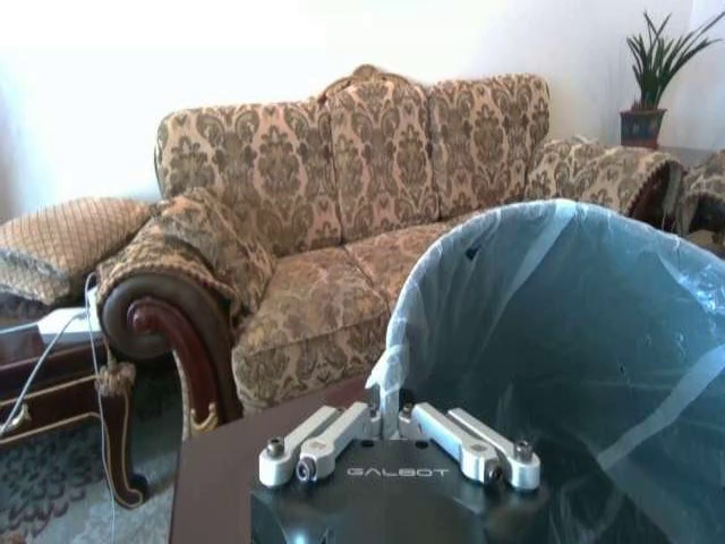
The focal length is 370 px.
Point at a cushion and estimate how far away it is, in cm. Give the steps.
Pixel: (315, 333)
Endpoints: (235, 346), (380, 295)
Size in the image = sqrt((380 - 235)^2 + (346 - 295)^2) = 154 px
Real size ≈ 50.8 cm
Depth = focal length * real size / size in the image = 370 * 50.8 / 154 = 122.1 cm
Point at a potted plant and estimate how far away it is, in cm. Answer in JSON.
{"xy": [660, 57], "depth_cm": 244.7}
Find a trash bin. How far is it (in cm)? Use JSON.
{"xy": [562, 320], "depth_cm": 26.8}
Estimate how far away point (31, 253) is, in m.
1.261
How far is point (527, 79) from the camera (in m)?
2.080
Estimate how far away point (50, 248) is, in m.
1.269
